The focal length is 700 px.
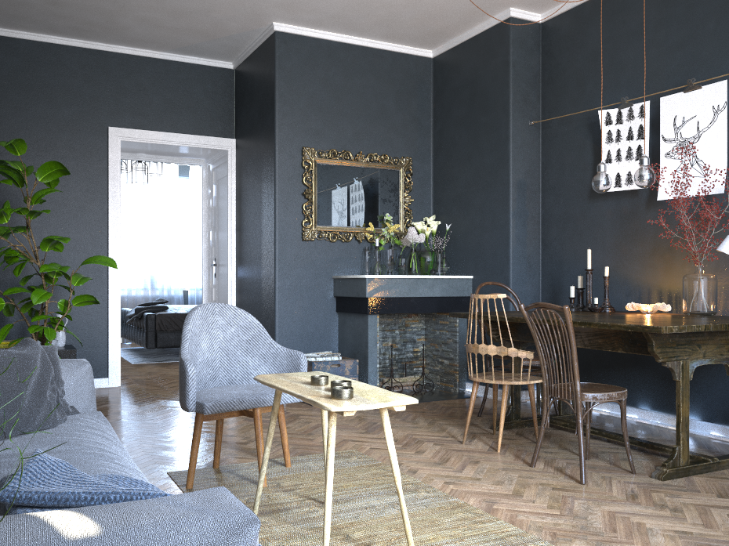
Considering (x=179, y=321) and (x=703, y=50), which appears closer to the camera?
(x=703, y=50)

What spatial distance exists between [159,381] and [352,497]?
12.9 feet

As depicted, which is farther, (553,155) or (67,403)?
(553,155)

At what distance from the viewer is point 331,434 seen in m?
2.16

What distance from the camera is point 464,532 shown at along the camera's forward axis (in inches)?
98.6

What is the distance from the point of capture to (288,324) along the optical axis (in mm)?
5653

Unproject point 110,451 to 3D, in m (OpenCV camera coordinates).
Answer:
(-0.79, 0.55, 2.15)

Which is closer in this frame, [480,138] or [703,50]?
[703,50]

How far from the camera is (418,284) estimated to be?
552 cm

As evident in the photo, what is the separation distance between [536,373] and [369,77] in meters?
3.01

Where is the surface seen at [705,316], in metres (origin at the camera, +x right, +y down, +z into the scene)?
(1.89, 0.24, 3.85)

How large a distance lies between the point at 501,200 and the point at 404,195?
1008mm

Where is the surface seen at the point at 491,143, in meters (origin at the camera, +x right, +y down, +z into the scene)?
(1.01, -1.03, 5.53)

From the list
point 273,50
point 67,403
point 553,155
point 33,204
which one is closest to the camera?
point 67,403

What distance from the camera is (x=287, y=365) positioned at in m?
3.42

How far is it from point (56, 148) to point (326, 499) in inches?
192

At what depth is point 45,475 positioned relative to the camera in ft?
4.78

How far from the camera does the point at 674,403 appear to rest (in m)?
4.34

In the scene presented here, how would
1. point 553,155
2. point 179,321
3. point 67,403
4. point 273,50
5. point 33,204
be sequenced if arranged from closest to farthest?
point 67,403
point 33,204
point 553,155
point 273,50
point 179,321

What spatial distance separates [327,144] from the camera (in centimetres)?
583

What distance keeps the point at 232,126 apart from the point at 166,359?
3.08 m

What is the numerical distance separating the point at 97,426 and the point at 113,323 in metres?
3.77

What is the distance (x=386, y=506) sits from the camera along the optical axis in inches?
110
